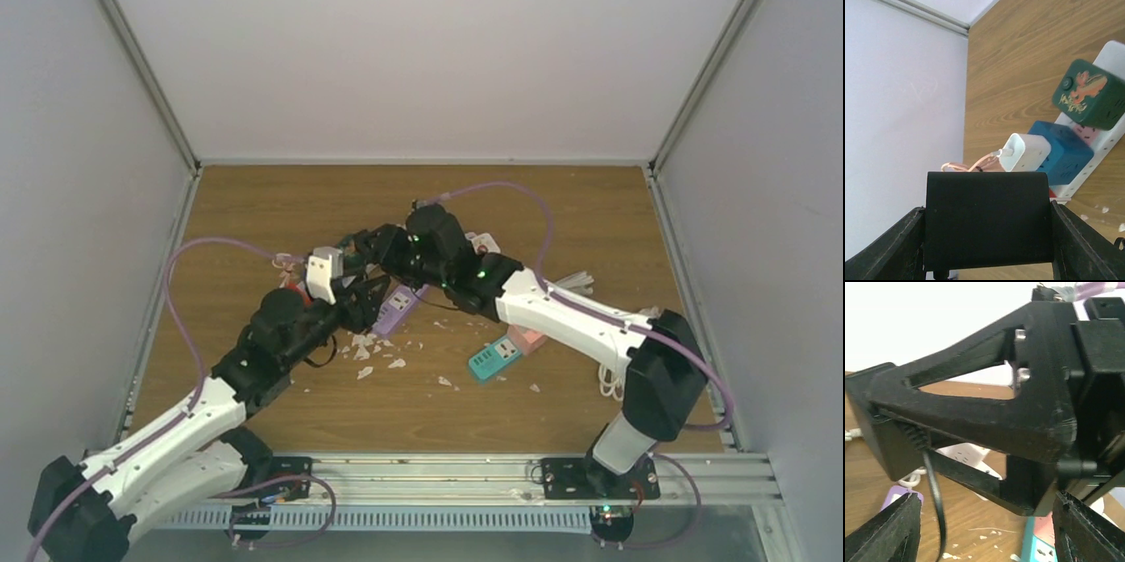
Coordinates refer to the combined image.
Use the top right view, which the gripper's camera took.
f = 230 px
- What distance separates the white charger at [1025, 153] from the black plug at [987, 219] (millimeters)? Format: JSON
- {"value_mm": 153}
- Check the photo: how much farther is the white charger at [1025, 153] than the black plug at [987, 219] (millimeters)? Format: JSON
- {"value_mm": 147}
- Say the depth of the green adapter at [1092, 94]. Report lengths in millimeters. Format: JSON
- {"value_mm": 219}
